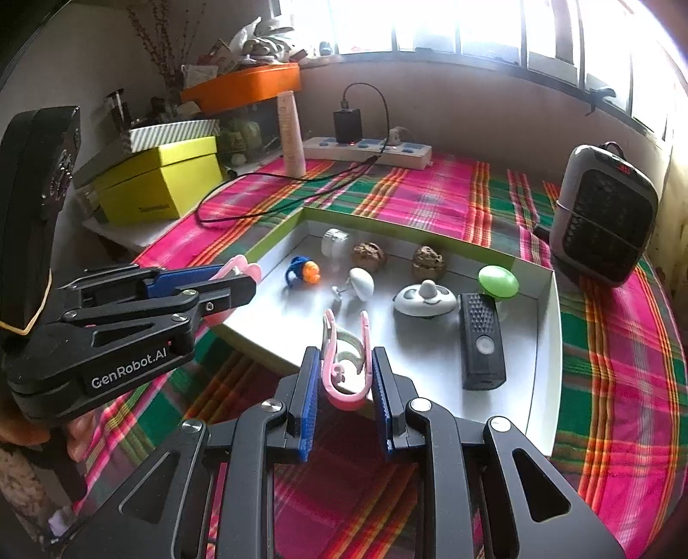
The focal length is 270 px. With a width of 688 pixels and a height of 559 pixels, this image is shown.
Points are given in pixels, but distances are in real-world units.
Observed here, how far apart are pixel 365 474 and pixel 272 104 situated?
2.094 ft

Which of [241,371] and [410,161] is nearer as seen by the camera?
[241,371]

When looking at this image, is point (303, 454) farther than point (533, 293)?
No

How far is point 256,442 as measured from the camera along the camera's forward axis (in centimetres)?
6.1

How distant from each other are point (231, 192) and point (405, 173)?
284 mm

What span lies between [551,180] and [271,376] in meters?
0.584

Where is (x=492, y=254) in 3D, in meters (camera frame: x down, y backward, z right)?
(-0.027, -0.185, 0.120)

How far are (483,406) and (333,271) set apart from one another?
16.1cm

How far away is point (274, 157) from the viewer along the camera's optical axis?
51.5 centimetres

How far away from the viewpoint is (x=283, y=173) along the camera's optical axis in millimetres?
428

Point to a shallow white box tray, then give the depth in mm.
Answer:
(546, 344), 141 mm

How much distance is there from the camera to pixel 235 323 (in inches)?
7.94

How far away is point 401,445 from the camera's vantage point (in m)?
0.064

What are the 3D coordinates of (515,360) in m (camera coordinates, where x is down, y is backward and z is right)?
(0.050, -0.153, 0.123)

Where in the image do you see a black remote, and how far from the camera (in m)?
(481, 340), 0.145 m

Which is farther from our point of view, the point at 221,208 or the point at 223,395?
the point at 221,208

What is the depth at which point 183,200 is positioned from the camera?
1.200ft

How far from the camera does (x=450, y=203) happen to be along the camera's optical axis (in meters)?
0.299

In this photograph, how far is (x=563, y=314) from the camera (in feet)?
0.563
